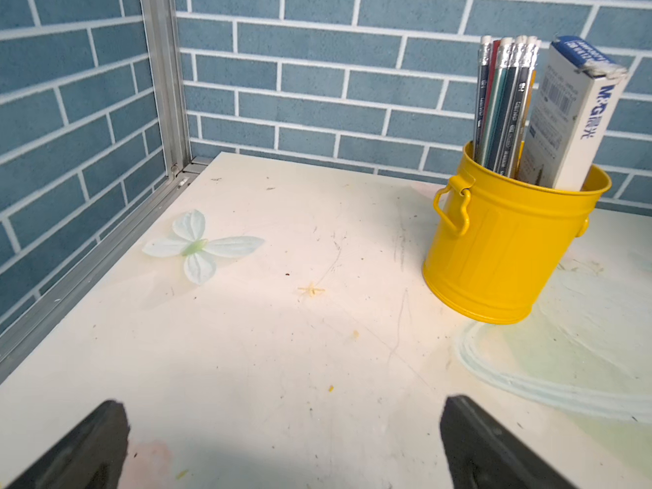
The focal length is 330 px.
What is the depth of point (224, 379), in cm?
22.1
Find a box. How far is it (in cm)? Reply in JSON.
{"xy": [570, 113], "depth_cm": 20.4}
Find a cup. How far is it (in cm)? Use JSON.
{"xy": [498, 246], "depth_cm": 23.6}
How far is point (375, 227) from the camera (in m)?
0.36
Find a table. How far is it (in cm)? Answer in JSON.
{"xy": [257, 384], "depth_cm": 22.0}
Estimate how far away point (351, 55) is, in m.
0.43
